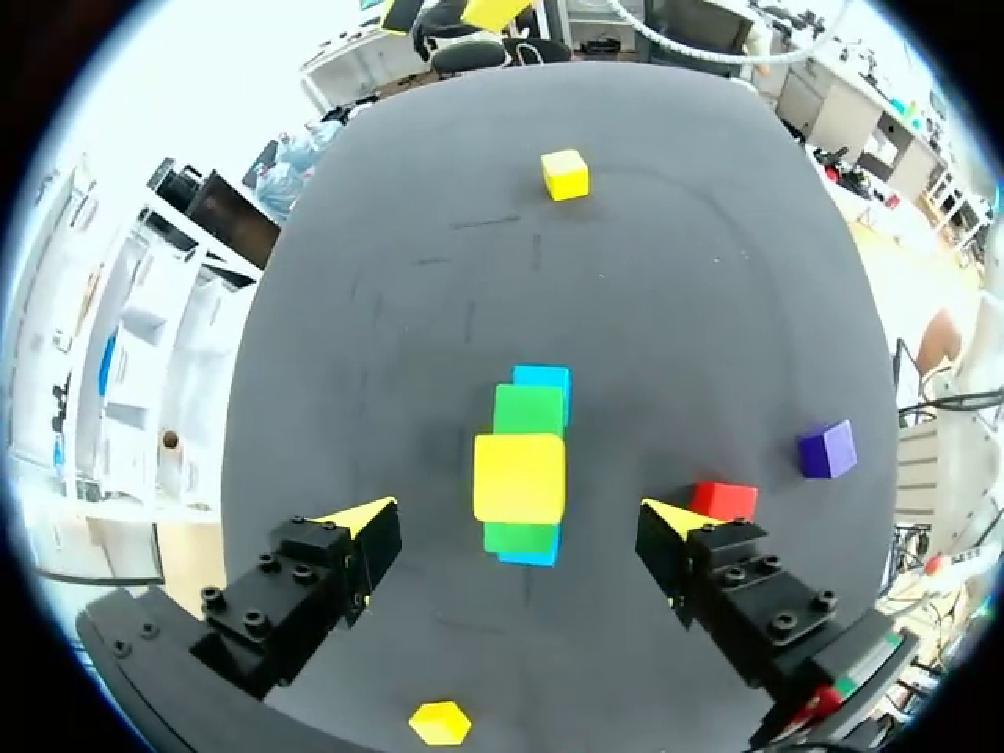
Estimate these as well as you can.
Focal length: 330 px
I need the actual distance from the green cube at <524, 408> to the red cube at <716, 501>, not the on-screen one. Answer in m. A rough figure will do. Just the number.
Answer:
0.11
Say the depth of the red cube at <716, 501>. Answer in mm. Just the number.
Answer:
143
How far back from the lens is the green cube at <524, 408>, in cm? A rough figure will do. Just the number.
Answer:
15
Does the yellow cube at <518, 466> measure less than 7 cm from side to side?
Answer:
Yes.
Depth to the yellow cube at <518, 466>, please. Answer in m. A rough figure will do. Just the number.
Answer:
0.12
